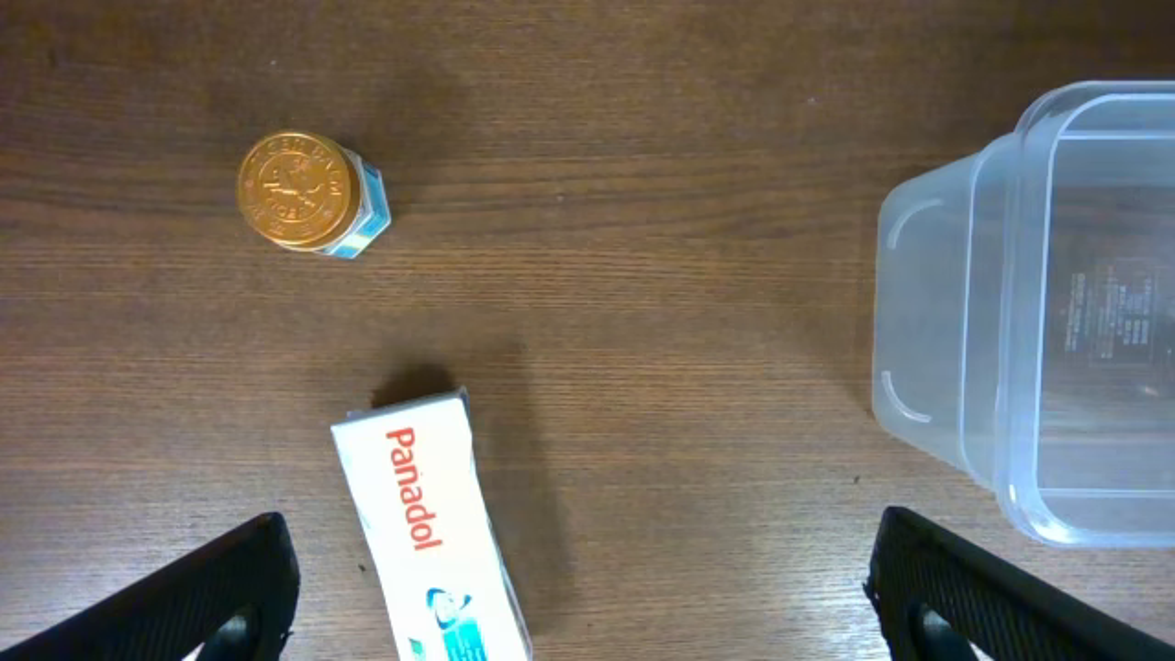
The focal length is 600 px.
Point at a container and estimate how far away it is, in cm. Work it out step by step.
Location: (1025, 329)
Opposite edges: (1023, 116), (1023, 531)
Size in pixels = 531 - 116 = 415 px
Real size ≈ 12.0 cm
Depth = focal length * real size / size in pixels = 600 * 12.0 / 415 = 17.3 cm
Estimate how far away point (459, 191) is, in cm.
25.2
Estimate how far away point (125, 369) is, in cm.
24.9
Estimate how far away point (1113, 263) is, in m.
0.269
